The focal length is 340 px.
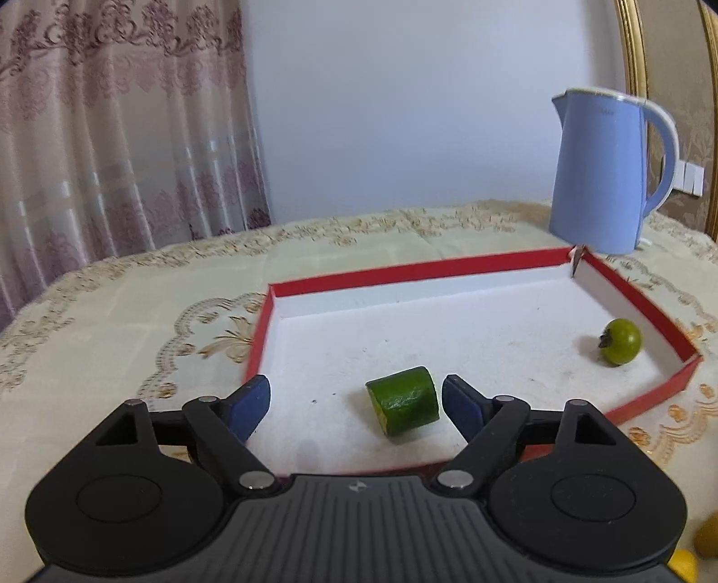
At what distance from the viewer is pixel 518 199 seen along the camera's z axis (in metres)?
0.996

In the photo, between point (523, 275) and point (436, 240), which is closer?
point (523, 275)

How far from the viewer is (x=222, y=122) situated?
3.359ft

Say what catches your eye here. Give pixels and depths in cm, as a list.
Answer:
- blue kettle (600,179): 35.5 cm
- red-rimmed white tray (405,270): 29.9 cm
- round green fruit (622,341): 18.9 cm

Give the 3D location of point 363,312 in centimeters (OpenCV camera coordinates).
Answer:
(0.4, 1.9, 29.8)

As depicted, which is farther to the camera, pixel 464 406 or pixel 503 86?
pixel 503 86

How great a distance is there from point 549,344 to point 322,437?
18.6cm

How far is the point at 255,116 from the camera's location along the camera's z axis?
1100mm

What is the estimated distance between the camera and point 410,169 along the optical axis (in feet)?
3.482

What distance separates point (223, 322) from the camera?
0.306 metres

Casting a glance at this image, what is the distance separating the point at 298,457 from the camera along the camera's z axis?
0.174 m

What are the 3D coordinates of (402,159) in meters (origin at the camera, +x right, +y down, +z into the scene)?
(0.144, -0.436, 1.051)

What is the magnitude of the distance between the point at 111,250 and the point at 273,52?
2.799 ft

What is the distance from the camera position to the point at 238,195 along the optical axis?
1180 millimetres

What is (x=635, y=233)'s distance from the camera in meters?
0.373

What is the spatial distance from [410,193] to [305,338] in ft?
3.070

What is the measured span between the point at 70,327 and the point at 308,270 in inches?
12.88

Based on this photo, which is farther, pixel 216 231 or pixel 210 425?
pixel 216 231
